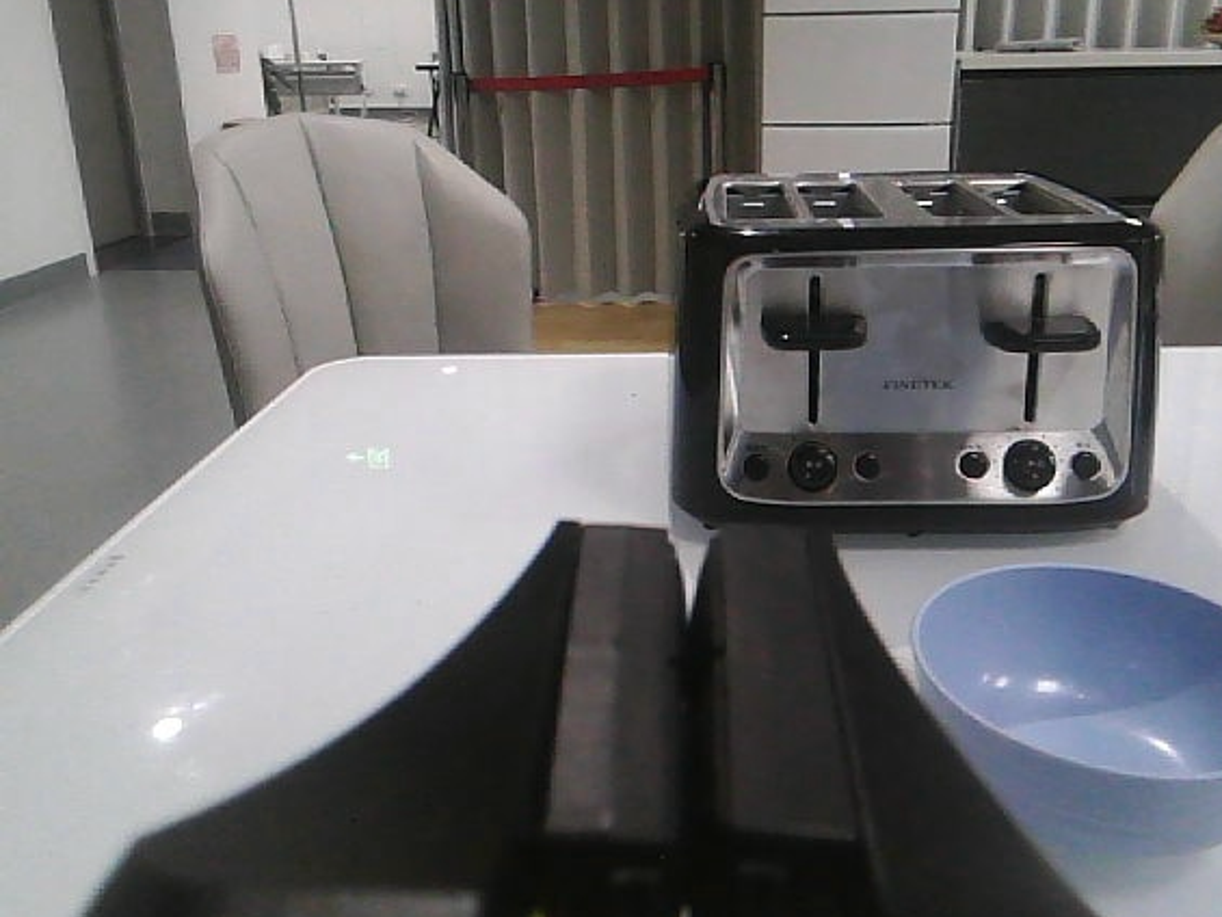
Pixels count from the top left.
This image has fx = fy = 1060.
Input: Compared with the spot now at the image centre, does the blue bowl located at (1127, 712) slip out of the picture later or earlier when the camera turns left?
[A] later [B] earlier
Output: B
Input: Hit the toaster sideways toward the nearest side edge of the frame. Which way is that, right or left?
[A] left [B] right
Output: B
